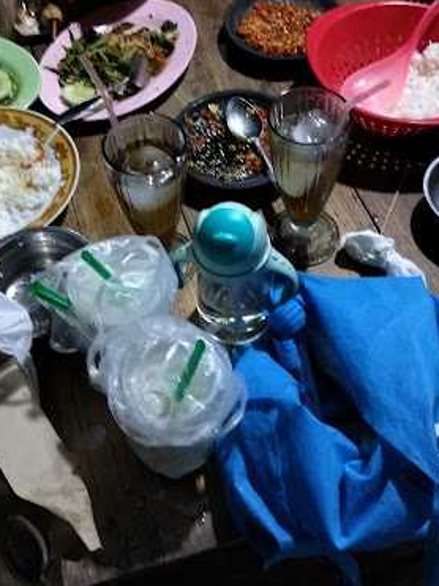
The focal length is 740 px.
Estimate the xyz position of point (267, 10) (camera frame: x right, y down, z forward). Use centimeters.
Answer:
(14, -82, 210)

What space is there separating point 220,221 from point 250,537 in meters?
0.54

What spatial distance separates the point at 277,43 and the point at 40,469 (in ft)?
4.39

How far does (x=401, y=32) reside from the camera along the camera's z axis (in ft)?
6.53

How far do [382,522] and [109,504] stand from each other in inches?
18.8

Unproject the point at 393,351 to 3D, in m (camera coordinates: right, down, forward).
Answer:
(0.30, 0.10, 1.30)

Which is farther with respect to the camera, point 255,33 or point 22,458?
point 255,33

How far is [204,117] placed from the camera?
1.86 m

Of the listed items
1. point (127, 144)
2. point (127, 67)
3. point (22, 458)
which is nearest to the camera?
point (22, 458)

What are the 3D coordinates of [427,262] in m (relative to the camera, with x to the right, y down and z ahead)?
(0.46, -0.07, 1.66)

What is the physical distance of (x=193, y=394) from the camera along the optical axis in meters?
1.27

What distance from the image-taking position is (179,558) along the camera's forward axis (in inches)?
52.5

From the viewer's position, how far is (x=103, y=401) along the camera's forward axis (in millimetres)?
1474

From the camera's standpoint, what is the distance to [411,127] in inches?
68.6

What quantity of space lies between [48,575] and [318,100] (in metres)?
1.09

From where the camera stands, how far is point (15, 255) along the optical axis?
1.60 meters

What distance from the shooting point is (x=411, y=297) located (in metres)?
1.37

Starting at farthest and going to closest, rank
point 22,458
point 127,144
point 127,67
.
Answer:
point 127,67
point 127,144
point 22,458

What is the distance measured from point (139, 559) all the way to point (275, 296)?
1.73ft

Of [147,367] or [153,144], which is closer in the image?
[147,367]

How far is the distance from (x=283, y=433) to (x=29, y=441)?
16.9 inches

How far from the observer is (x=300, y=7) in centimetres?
213

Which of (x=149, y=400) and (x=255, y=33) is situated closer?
(x=149, y=400)
